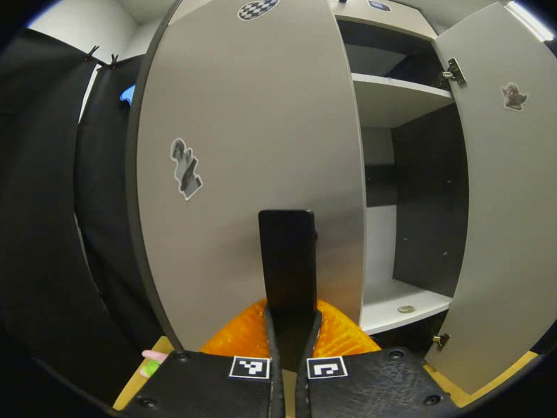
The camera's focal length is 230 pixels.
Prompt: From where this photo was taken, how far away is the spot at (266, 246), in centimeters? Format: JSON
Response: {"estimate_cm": 11.5}

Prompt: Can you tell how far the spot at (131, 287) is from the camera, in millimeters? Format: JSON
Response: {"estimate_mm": 562}

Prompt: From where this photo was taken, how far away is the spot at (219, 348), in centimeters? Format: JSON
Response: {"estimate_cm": 8.2}

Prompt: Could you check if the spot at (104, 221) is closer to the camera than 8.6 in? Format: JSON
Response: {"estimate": false}

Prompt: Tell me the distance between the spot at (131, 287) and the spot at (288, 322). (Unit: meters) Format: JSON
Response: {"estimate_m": 0.688}

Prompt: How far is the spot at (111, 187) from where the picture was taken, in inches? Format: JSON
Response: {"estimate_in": 21.4}

